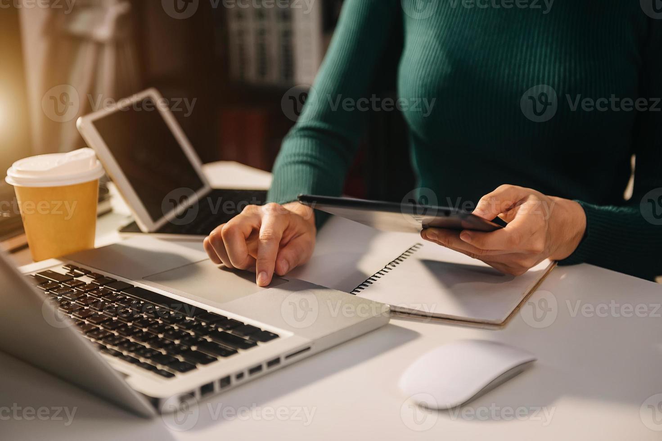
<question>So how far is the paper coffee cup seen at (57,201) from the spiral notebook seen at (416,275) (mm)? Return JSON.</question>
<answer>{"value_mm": 365}</answer>
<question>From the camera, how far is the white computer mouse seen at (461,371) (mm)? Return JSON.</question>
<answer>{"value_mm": 676}</answer>
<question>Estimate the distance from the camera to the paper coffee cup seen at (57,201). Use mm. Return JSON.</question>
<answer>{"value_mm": 908}</answer>
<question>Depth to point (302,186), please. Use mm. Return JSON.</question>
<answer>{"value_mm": 1027}</answer>
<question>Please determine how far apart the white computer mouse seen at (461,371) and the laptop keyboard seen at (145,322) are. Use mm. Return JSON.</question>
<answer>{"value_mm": 256}</answer>
